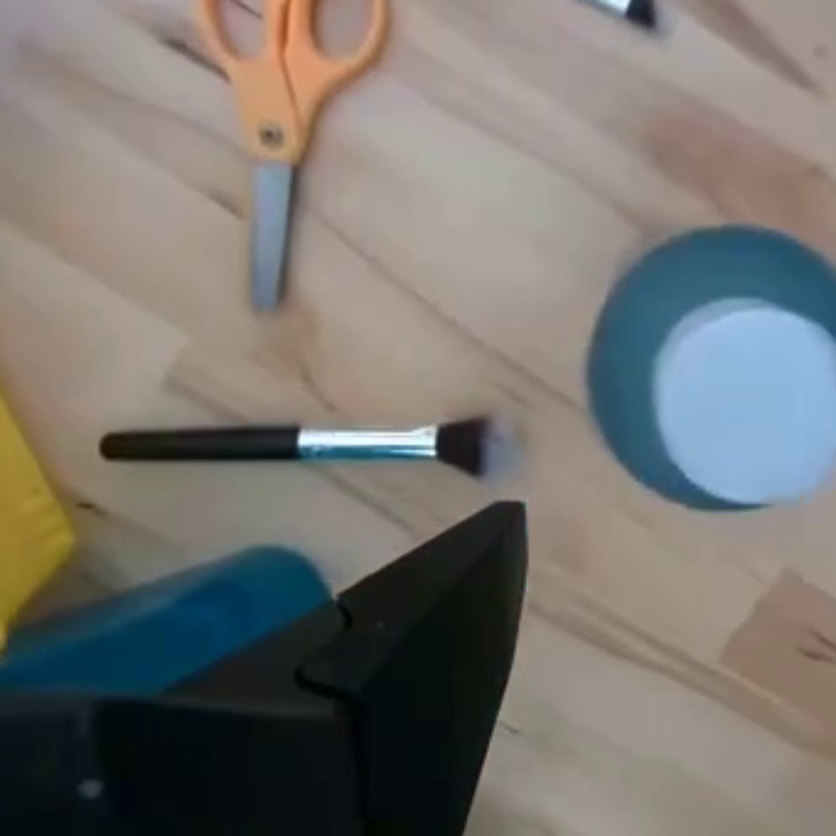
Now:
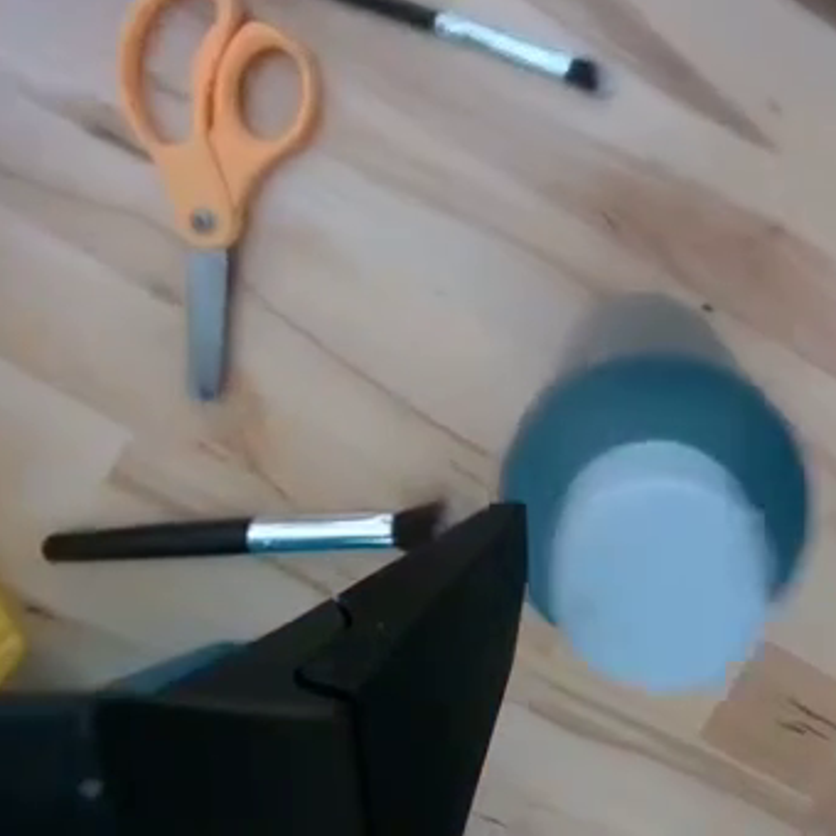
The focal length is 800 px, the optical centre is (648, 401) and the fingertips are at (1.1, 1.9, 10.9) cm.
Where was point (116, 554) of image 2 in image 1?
[169, 455]
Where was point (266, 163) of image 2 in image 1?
[334, 82]
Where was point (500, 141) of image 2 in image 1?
[561, 73]
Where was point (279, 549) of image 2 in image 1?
[326, 456]
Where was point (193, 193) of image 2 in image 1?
[262, 107]
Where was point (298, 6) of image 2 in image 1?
out of view
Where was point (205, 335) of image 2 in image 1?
[266, 248]
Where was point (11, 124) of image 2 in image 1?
[90, 33]
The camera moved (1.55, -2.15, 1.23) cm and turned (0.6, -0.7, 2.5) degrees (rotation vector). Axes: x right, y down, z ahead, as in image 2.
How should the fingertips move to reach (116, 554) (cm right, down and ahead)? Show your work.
Same point in image 1: (169, 455)
Lens distortion: small
Corrected for the turn = (169, 455) rotated by (-0.6, 0.7, -2.5) degrees = (185, 484)
Parallax in y = 484 − 554 = -70 px
Pixels from centre = 484 − 401 = 83 px
Depth = (focal length × move down − pixels from centre × move ahead) ÷ parallax = (800 × (-2.15) − 83 × 1.23) ÷ (-70) = (-1720 − 102.09) ÷ (-70) = -1822.09 ÷ (-70) = 26.0 cm
Right of the camera ≈ -17.5 cm
Down from the camera ≈ 5.0 cm
Offset = (right, down, depth) − fingertips = (-17.5, 5.0, 26.0) − (1.1, 1.9, 10.9) = (-18.6, 3.1, 15.1) cm
Between the fingers? no
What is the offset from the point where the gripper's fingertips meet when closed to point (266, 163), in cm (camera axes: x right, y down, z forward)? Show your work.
Same point in image 1: (334, 82)
Lens distortion: small
Corrected for the turn = (334, 82) rotated by (-0.6, 0.7, -2.5) degrees = (333, 107)
Parallax in x = 333 − 266 = 67 px
Pixels from centre = 333 − 648 = -315 px
Depth = (focal length × move right − pixels from centre × move ahead) ÷ parallax = (800 × 1.55 − (-315) × 1.23) ÷ 67 = (1240 − (-387.45)) ÷ 67 = 1627.45 ÷ 67 = 24.3 cm
Right of the camera = (x − centre x) × depth ÷ focal length = (266 − 648) × 24.3 ÷ 800 = -11.6 cm
Down from the camera = (y − centre y) × depth ÷ focal length = (163 − 401) × 24.3 ÷ 800 = -7.2 cm
Offset = (right, down, depth) − fingertips = (-11.6, -7.2, 24.3) − (1.1, 1.9, 10.9) = (-12.7, -9.1, 13.4) cm
Between the fingers? no
